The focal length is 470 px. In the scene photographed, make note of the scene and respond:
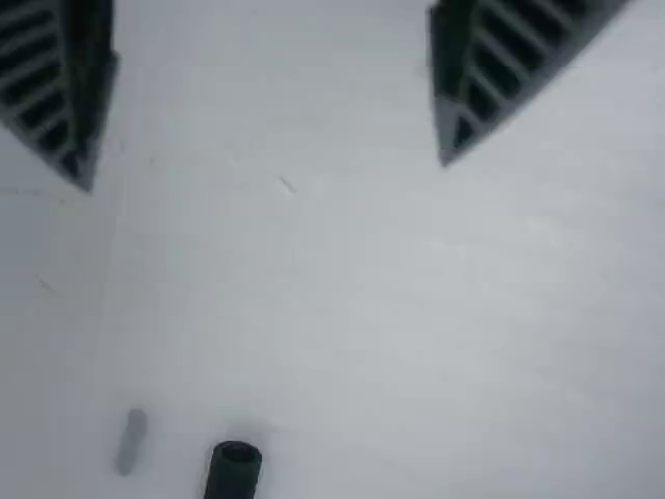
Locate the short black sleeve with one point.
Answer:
(234, 471)

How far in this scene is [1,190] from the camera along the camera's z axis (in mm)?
350

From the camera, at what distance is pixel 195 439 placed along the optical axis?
29.2 centimetres

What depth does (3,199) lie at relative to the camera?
1.147ft
